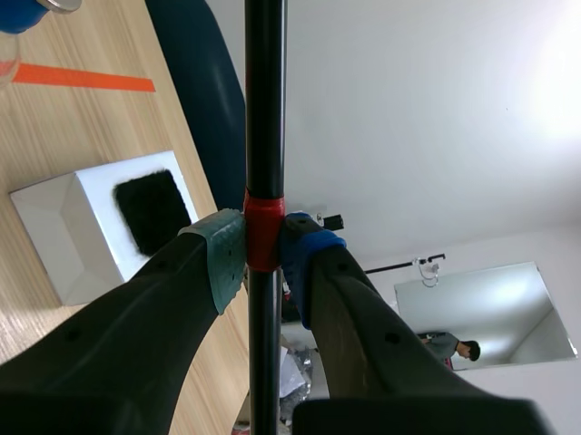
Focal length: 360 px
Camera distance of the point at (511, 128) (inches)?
64.5 inches
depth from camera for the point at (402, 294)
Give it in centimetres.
257.6 centimetres
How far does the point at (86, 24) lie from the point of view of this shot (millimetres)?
441 millimetres
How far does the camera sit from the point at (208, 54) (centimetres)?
64.9 centimetres
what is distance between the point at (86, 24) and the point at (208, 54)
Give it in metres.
0.238 metres
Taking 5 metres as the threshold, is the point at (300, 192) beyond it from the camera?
No
